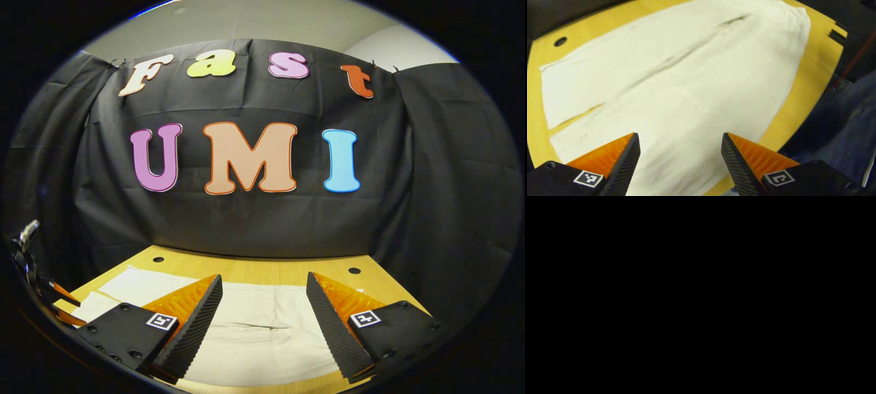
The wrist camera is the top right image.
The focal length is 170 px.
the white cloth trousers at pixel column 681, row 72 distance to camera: 307 millimetres.
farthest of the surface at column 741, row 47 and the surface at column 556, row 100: The surface at column 741, row 47.
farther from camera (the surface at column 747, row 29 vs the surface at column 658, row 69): The surface at column 747, row 29.
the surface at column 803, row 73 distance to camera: 320 millimetres.
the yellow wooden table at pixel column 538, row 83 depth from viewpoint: 270 millimetres.
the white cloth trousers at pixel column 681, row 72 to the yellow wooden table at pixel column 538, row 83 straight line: 353 millimetres.
